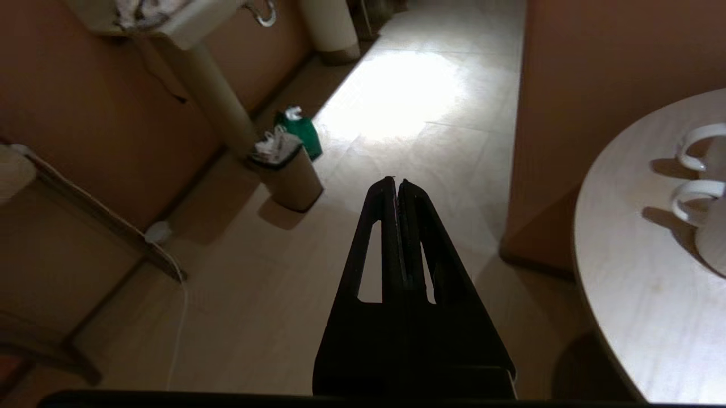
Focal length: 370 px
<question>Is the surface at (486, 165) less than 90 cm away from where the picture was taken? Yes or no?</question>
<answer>no</answer>
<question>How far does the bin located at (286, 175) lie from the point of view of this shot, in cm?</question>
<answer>Roughly 147.6 cm from the viewpoint.</answer>
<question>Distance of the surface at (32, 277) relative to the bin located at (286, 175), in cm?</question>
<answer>Just about 100.5 cm.</answer>
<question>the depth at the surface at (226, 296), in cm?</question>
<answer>Its depth is about 145.6 cm.</answer>
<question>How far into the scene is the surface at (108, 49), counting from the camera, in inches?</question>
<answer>It's roughly 54.6 in from the lens.</answer>
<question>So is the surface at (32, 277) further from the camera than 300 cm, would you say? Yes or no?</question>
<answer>no</answer>
